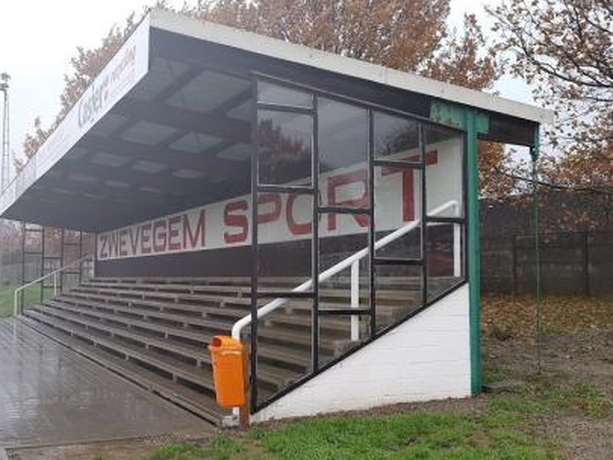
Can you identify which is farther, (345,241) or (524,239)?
(524,239)

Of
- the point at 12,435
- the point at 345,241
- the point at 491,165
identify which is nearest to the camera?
the point at 12,435

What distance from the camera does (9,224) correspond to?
47616 mm

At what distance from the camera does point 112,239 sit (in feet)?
74.7

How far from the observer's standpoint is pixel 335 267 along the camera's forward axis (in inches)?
305

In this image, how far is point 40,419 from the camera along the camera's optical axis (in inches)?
288

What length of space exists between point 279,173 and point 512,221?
15350 mm

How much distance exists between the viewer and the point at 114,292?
58.2ft

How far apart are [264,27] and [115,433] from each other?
14.6 meters

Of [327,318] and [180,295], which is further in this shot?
[180,295]

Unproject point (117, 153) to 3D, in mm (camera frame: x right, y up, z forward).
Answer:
(-3000, 1213, 11467)

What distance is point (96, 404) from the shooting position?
26.7 ft

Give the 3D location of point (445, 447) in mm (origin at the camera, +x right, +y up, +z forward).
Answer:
(1123, -1761, 6064)

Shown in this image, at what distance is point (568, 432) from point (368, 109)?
12.4ft

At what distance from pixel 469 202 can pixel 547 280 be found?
9.83m

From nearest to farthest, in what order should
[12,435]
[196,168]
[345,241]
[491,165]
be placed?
[12,435]
[345,241]
[196,168]
[491,165]

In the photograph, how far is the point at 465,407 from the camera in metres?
7.67

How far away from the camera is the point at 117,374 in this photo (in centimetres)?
1035

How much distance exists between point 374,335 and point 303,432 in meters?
1.66

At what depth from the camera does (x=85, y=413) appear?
763 cm

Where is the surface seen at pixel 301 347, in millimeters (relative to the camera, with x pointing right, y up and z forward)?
(-52, -1263, 7933)

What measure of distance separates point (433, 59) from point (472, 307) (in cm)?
1162

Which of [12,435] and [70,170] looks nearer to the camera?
[12,435]
